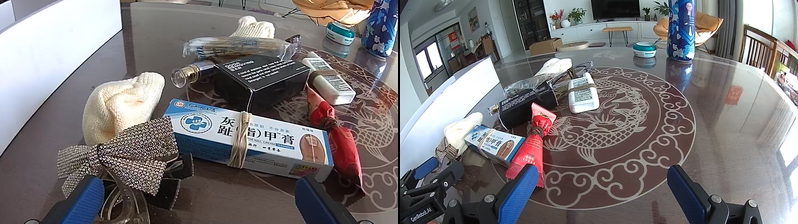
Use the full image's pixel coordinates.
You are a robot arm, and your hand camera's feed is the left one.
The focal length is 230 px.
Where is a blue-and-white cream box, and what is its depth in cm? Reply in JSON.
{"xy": [252, 139], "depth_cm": 17.3}
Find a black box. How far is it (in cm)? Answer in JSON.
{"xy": [260, 80], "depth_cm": 20.3}
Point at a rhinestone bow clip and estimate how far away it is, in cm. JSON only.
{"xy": [121, 154], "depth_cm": 12.0}
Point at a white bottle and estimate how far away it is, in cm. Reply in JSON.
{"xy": [330, 84], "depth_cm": 22.8}
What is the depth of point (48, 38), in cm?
21.0
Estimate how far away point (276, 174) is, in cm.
16.9
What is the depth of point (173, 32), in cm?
35.7
